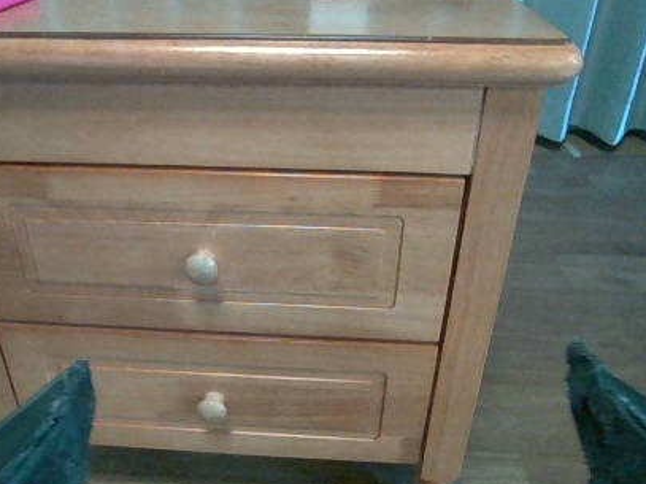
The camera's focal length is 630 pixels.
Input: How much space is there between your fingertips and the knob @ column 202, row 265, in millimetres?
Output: approximately 365 millimeters
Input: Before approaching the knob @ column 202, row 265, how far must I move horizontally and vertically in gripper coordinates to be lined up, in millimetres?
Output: 58 millimeters left and 181 millimeters down
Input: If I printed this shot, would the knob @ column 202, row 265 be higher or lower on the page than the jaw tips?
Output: higher
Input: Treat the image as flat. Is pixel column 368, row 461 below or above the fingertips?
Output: below
